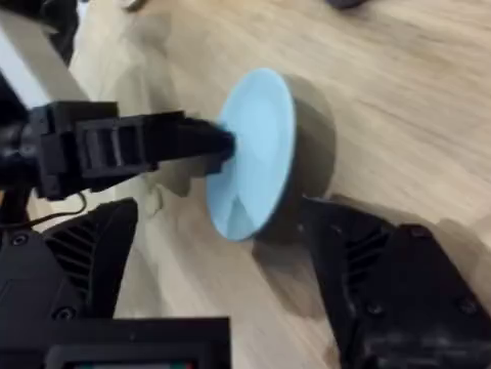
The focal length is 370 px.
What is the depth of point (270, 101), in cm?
23.3
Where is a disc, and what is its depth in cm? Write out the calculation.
Pixel: (246, 189)
Endpoints: (234, 240), (270, 70)
Span in pixels = sqrt((270 - 234)^2 + (240 - 70)^2) = 174 px
Physical span ≈ 10.9 cm
Depth = focal length * physical span / span in pixels = 370 * 10.9 / 174 = 23.2 cm
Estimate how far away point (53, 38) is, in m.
0.35
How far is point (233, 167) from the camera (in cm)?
26.6
